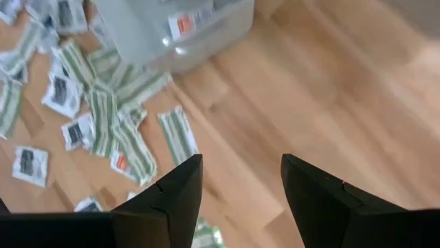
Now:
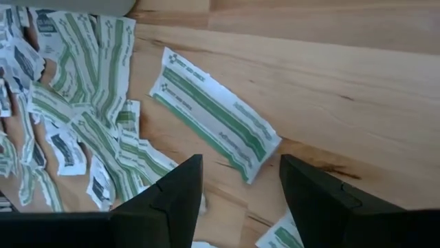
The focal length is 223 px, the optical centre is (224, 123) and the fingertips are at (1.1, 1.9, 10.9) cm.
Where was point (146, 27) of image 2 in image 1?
[175, 86]
